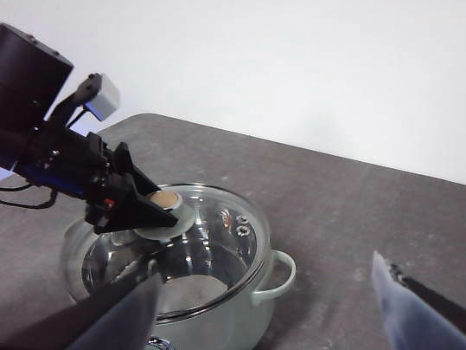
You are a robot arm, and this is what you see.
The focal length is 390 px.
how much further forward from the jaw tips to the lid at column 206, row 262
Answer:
36.0 cm.
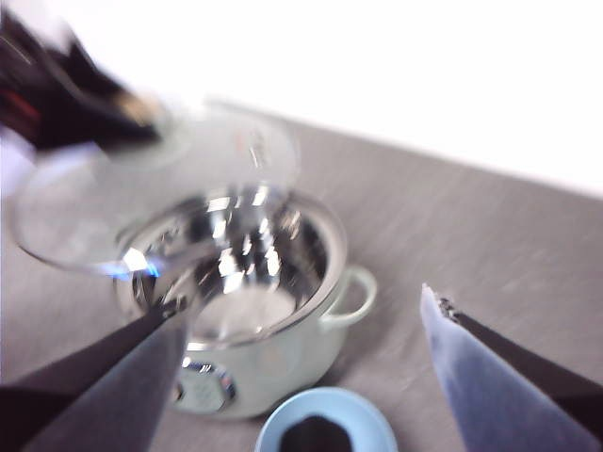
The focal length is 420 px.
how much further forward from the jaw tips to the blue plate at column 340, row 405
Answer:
20.1 cm.
